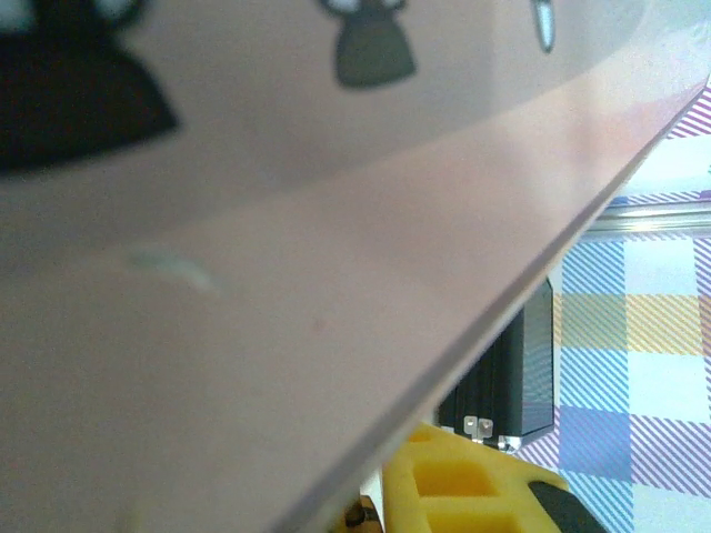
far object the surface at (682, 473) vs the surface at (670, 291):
The surface at (670, 291)
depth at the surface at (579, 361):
0.65 meters
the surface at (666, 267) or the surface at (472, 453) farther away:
The surface at (666, 267)
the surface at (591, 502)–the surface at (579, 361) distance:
0.19 meters
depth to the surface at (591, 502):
0.57 meters
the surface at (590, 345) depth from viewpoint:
0.65 meters
